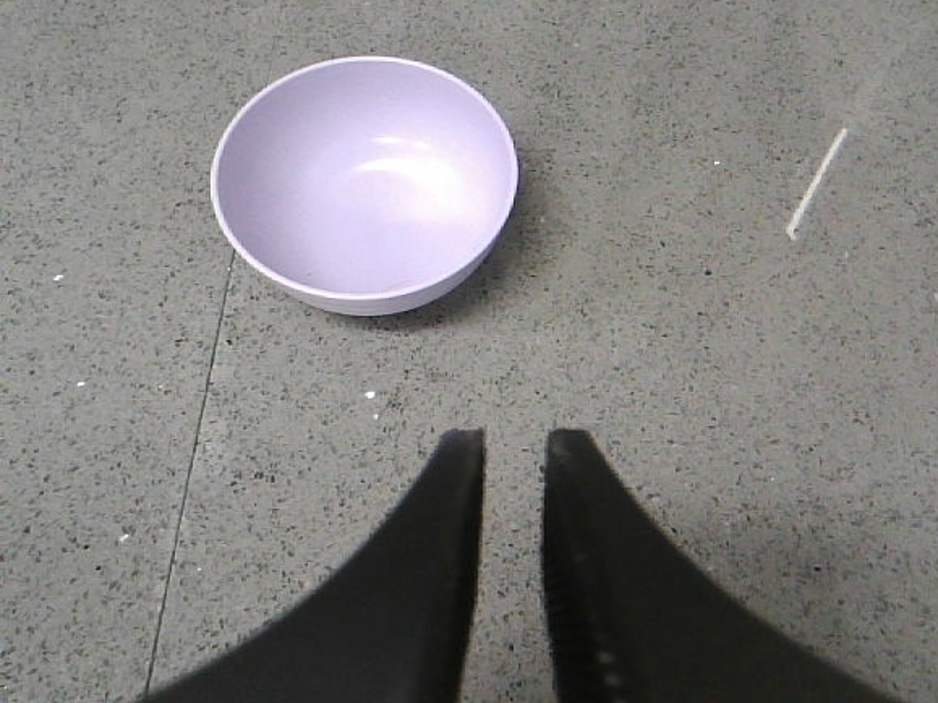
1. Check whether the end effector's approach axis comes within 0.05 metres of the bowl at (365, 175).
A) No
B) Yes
A)
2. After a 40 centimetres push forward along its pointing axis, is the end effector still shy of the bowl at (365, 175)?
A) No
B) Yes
A)
